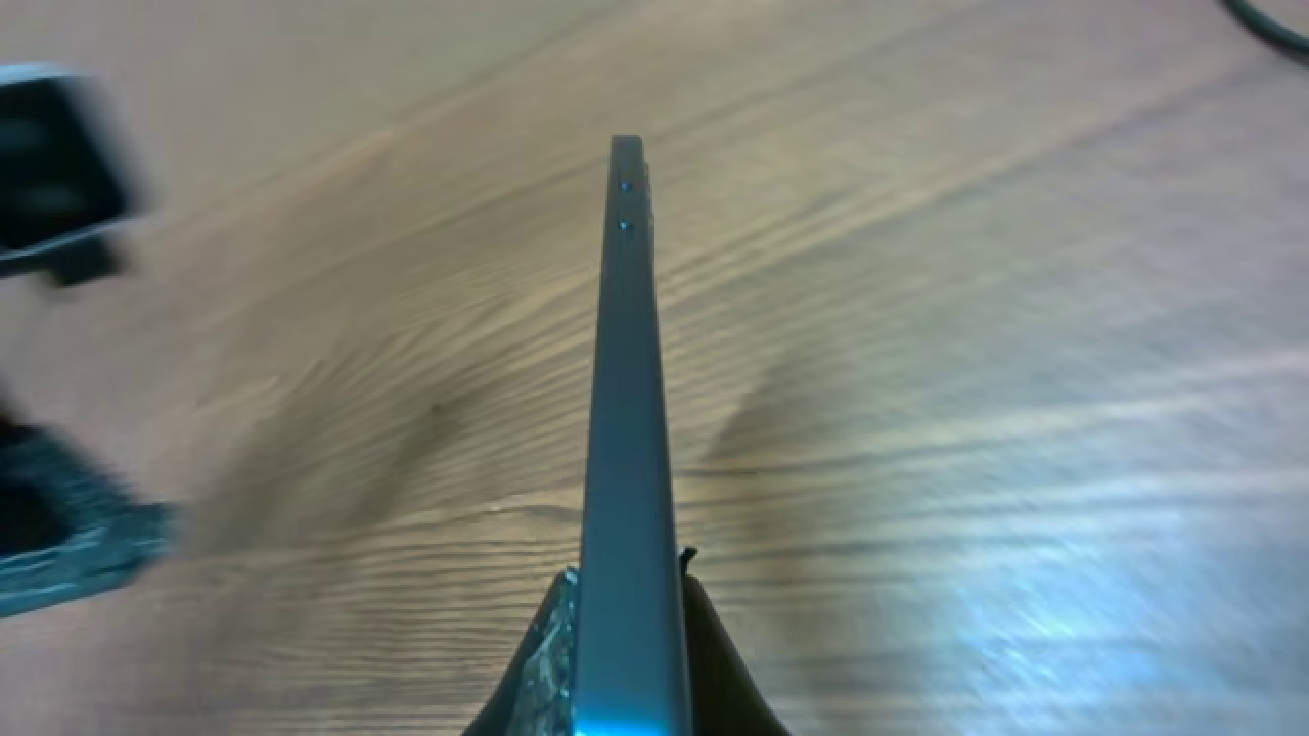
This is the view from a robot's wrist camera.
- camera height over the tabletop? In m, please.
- 0.222 m
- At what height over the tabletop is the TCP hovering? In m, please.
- 0.134 m
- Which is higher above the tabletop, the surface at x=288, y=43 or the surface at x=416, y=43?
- The surface at x=288, y=43
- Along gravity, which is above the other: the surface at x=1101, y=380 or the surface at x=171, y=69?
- The surface at x=171, y=69
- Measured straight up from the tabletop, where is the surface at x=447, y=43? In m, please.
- 0.034 m
